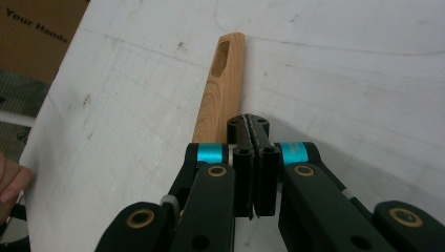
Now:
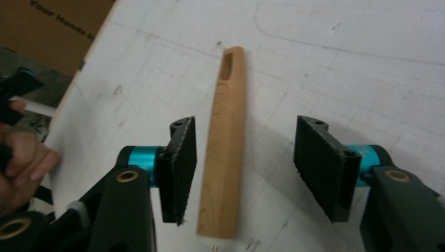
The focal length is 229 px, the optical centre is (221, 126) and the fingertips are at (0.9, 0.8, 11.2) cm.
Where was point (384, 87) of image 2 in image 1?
[344, 83]
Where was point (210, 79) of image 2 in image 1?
[172, 84]
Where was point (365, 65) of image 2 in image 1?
[325, 60]
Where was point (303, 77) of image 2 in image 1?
[263, 76]
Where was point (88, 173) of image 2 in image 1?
[59, 190]
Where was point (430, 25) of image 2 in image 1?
[388, 12]
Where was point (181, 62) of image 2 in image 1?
[145, 67]
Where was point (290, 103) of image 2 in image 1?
[250, 106]
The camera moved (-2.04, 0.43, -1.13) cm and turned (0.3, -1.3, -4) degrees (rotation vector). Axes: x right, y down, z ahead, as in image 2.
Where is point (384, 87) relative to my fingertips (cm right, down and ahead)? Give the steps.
Same point in image 1: (344, 83)
Lens distortion: small
Without the rotation = (344, 83) rotated by (-0.3, 1.3, 4) degrees = (353, 93)
Shift in x = 353 - 384 = -31 px
Pixels from centre = 353 - 221 = 132 px
Depth = (focal length * move right - pixels from centre * move ahead) / shift = (229 * (-2.04) - 132 * (-1.13)) / (-31) = (-467.16 - (-149.16)) / (-31) = -318 / (-31) = 10.3 cm
Right of the camera = (x - centre x) * depth / focal length = (384 - 221) * 10.3 / 229 = 7.3 cm
Down from the camera = (y - centre y) * depth / focal length = (87 - 126) * 10.3 / 229 = -1.8 cm
From the fingertips = (right, down, depth) - fingertips = (7.3, -1.8, 10.3) - (0.9, 0.8, 11.2) = (6.4, -2.6, -0.9) cm
Between the fingers? no
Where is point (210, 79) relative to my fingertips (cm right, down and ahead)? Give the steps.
Same point in image 1: (172, 84)
Lens distortion: small
Without the rotation = (172, 84) rotated by (-0.3, 1.3, 4) degrees = (180, 82)
Shift in x = 180 - 210 = -30 px
Pixels from centre = 180 - 221 = -41 px
Depth = (focal length * move right - pixels from centre * move ahead) / shift = (229 * (-2.04) - (-41) * (-1.13)) / (-30) = (-467.16 - 46.33) / (-30) = -513.49 / (-30) = 17.1 cm
Right of the camera = (x - centre x) * depth / focal length = (210 - 221) * 17.1 / 229 = -0.8 cm
Down from the camera = (y - centre y) * depth / focal length = (79 - 126) * 17.1 / 229 = -3.5 cm
From the fingertips = (right, down, depth) - fingertips = (-0.8, -3.5, 17.1) - (0.9, 0.8, 11.2) = (-1.7, -4.3, 5.9) cm
Between the fingers? no
